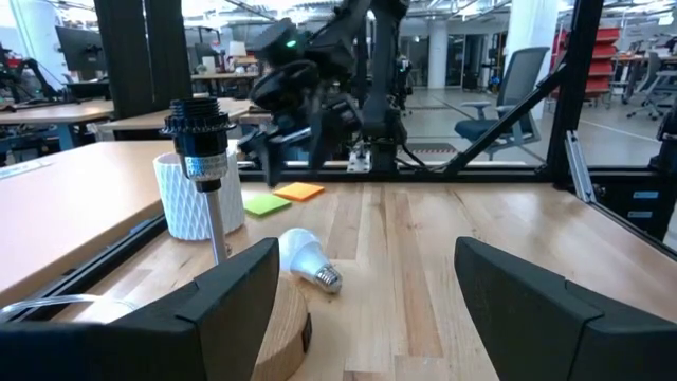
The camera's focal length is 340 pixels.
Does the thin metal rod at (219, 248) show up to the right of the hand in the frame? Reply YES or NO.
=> NO
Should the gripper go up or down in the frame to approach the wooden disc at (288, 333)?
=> down
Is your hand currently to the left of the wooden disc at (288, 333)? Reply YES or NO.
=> NO
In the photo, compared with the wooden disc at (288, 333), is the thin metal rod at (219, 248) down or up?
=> up
